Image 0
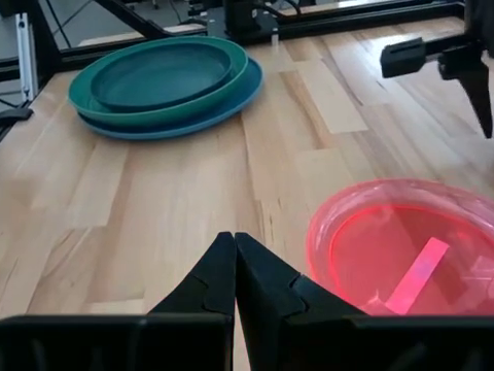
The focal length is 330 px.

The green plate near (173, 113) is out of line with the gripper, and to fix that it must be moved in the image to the right.
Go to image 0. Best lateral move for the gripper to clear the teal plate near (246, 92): left.
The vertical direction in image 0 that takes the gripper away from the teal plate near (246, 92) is down.
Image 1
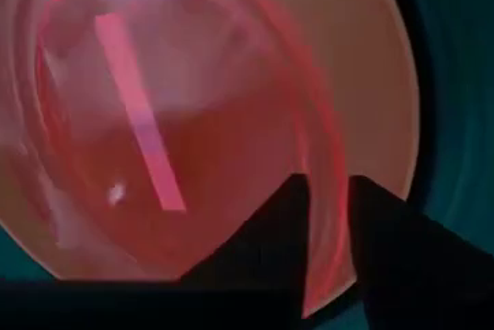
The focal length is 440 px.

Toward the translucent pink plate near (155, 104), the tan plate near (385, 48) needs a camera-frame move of 7.6 centimetres to the left, 1.5 centimetres down and 3.6 centimetres forward.
